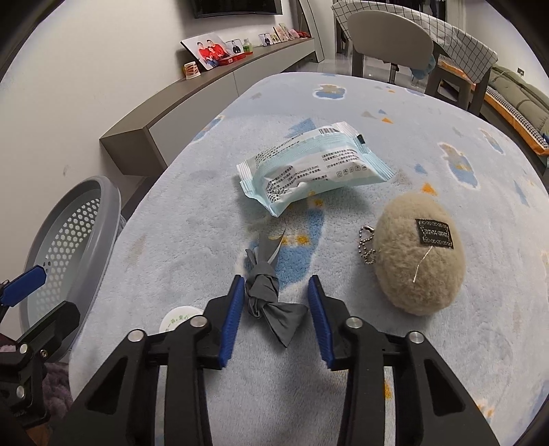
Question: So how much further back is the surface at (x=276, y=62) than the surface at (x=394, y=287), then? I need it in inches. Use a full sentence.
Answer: The depth of the surface at (x=276, y=62) exceeds that of the surface at (x=394, y=287) by 38.8 inches.

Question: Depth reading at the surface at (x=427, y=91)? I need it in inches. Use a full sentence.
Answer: From the look of it, the surface at (x=427, y=91) is 33.4 inches from the camera.

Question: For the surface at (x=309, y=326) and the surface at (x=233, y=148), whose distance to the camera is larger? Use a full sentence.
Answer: Measured from the camera, the farther of the surface at (x=309, y=326) and the surface at (x=233, y=148) is the surface at (x=233, y=148).

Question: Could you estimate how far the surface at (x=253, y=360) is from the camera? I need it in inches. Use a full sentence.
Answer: In camera coordinates, the surface at (x=253, y=360) has a depth of 4.1 inches.

